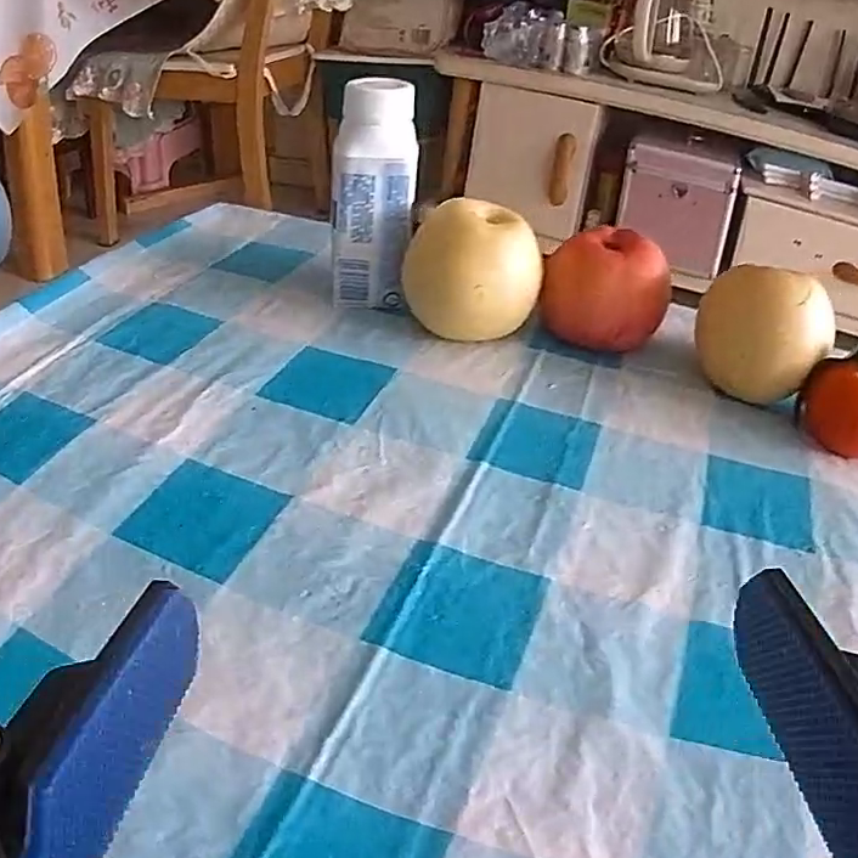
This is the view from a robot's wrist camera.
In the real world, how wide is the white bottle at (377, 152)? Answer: 1.9 in.
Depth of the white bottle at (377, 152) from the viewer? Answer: 15.7 in.
